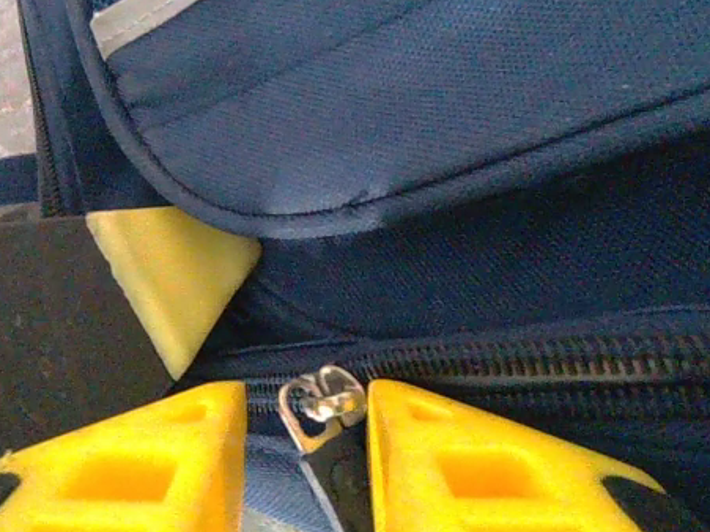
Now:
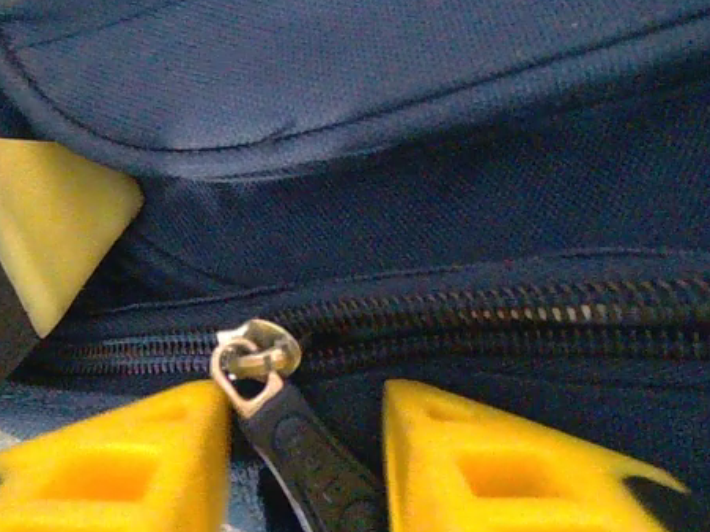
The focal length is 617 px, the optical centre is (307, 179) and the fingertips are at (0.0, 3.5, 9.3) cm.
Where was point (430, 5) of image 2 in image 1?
[489, 68]
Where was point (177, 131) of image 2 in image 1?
[271, 199]
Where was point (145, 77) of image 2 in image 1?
[243, 150]
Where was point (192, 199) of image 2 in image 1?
[302, 249]
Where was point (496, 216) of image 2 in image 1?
[579, 266]
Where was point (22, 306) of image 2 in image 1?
[157, 352]
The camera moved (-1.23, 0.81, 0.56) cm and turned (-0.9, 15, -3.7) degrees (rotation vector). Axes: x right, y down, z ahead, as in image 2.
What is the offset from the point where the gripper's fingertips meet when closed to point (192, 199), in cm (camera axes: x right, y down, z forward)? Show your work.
In image 1: (302, 249)
Lens distortion: small
Without the rotation = (302, 249) rotated by (0.9, -15, 3.7) degrees = (132, 236)
Shift in x = 132 − 192 = -60 px
Pixels from centre = 132 − 307 = -175 px
Depth = (focal length × move right − pixels from centre × move ahead) / shift = (617 × (-1.23) − (-175) × 0.56) / (-60) = (-758.91 − (-98)) / (-60) = -660.91 / (-60) = 11.0 cm
Right of the camera = (x − centre x) × depth / focal length = (192 − 307) × 11.0 / 617 = -2.1 cm
Down from the camera = (y − centre y) × depth / focal length = (199 − 179) × 11.0 / 617 = 0.4 cm
Offset = (right, down, depth) − fingertips = (-2.1, 0.4, 11.0) − (0.0, 3.5, 9.3) = (-2.1, -3.1, 1.7) cm
Is that point where the fingertips would close? no
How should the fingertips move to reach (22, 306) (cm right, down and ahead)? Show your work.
In image 1: (157, 352)
Lens distortion: small
Without the rotation = (157, 352) rotated by (0.9, -15, 3.7) degrees = (-41, 343)
Shift in x = -41 − 22 = -63 px
Pixels from centre = -41 − 307 = -348 px
Depth = (focal length × move right − pixels from centre × move ahead) / shift = (617 × (-1.23) − (-348) × 0.56) / (-63) = (-758.91 − (-194.88)) / (-63) = -564.03 / (-63) = 9.0 cm
Right of the camera = (x − centre x) × depth / focal length = (22 − 307) × 9.0 / 617 = -4.2 cm
Down from the camera = (y − centre y) × depth / focal length = (306 − 179) × 9.0 / 617 = 1.9 cm
Offset = (right, down, depth) − fingertips = (-4.2, 1.9, 9.0) − (0.0, 3.5, 9.3) = (-4.2, -1.6, -0.3) cm
Is that point where the fingertips would close? maybe
